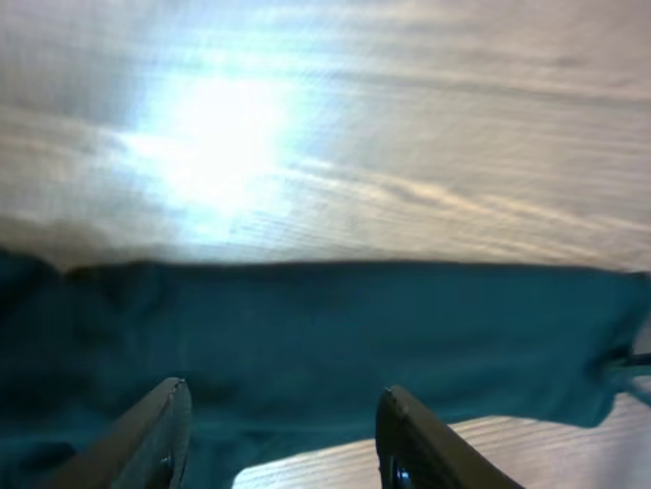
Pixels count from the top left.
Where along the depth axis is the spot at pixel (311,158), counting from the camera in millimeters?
296 mm
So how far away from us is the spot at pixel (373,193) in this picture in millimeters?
322 mm
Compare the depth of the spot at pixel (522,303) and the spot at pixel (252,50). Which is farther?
the spot at pixel (522,303)
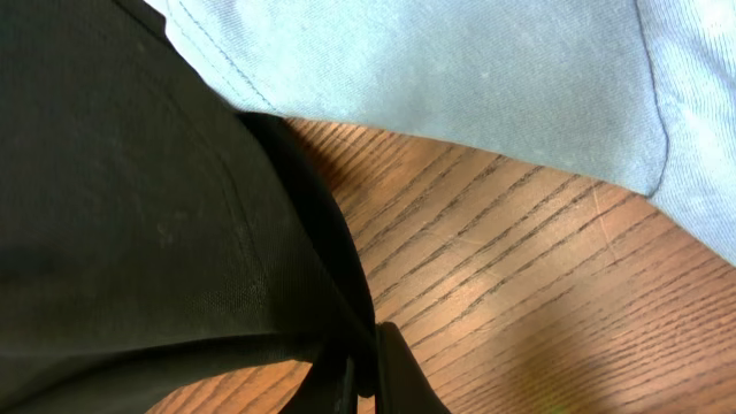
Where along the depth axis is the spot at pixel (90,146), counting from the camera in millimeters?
151 mm
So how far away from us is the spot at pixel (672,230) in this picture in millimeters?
137 mm
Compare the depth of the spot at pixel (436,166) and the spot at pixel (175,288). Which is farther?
the spot at pixel (175,288)
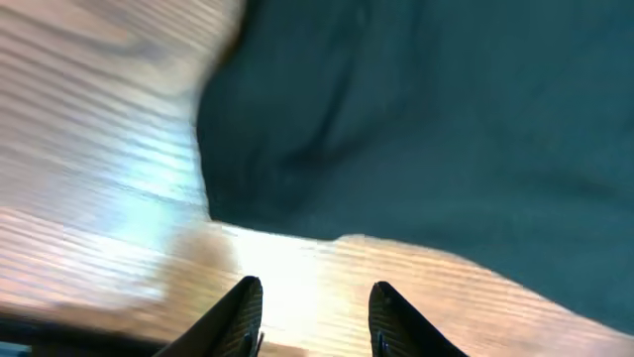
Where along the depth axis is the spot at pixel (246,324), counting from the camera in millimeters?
78 mm
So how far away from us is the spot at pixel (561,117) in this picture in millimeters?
205 mm
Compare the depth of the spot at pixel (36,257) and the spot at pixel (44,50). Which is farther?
the spot at pixel (36,257)
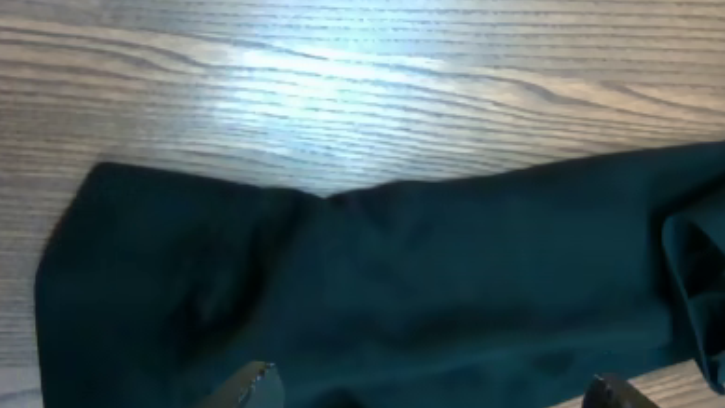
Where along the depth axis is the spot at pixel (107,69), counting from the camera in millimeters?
296 mm
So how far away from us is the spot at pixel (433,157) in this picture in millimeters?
340 mm
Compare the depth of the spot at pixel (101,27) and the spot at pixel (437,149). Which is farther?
the spot at pixel (437,149)
